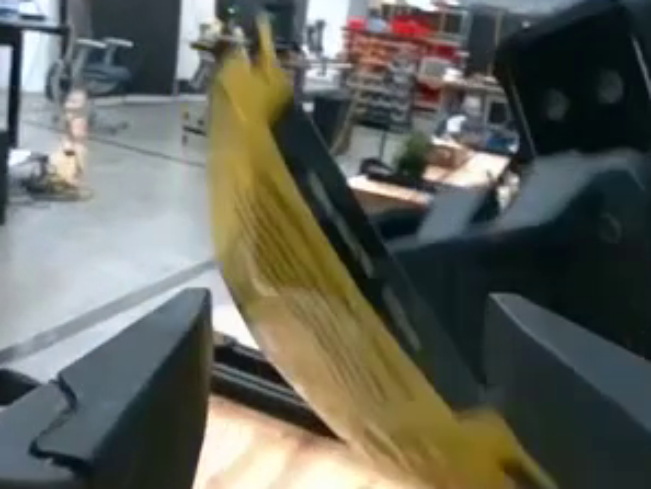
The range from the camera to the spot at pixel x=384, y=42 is 210 inches.
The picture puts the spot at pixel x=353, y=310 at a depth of 4 inches.
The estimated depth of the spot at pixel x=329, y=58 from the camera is 214 inches.
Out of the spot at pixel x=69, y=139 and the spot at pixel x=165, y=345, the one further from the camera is the spot at pixel x=69, y=139.
